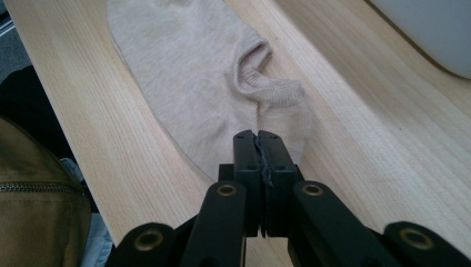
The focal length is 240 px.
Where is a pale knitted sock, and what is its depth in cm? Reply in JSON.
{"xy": [193, 52], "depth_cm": 16.9}
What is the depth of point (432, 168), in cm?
13.2
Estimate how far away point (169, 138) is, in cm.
15.8
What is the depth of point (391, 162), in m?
0.136
